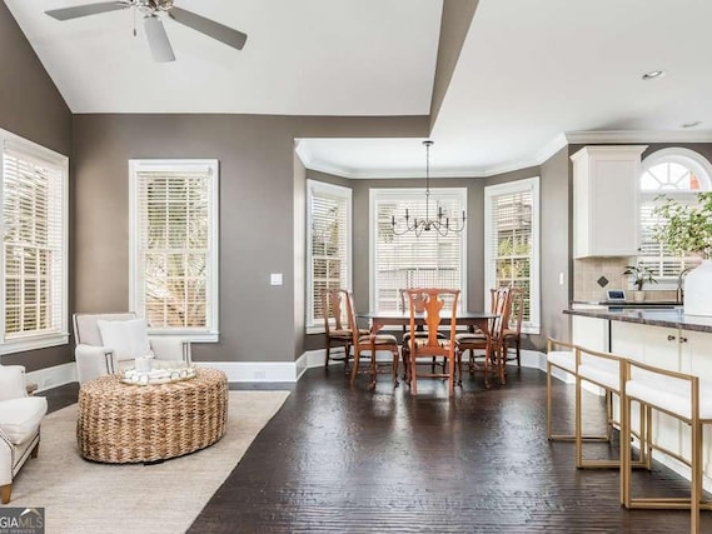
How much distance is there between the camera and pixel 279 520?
2.19 meters

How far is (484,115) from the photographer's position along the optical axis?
15.1 ft

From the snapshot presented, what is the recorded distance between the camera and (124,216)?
209 inches

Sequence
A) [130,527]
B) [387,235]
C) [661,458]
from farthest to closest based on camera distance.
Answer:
1. [387,235]
2. [661,458]
3. [130,527]

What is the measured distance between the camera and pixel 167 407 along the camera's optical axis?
286 cm

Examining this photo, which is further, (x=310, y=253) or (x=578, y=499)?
(x=310, y=253)

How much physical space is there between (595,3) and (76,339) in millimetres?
4959

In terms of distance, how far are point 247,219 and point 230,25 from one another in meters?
1.95

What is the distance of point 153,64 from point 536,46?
3.69m

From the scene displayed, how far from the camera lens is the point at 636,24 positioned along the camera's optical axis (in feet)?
9.64

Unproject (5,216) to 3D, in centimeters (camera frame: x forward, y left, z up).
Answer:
(436, 323, 46)

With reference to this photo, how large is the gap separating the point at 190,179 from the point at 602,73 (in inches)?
166

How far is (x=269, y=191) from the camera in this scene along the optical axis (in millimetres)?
5287

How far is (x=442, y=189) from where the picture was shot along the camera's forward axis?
22.5 feet

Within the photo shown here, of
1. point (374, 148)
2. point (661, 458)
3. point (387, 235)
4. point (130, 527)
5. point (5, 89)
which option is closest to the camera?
point (130, 527)

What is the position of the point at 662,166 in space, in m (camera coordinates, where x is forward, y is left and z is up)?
(5.30, -3.54, 1.16)

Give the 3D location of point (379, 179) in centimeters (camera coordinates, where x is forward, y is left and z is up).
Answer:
(687, -35, 130)

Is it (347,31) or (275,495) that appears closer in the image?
(275,495)

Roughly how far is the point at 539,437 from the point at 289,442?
178cm

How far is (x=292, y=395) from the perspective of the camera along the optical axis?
180 inches

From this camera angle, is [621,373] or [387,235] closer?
[621,373]

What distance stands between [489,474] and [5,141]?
192 inches

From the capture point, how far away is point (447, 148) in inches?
225
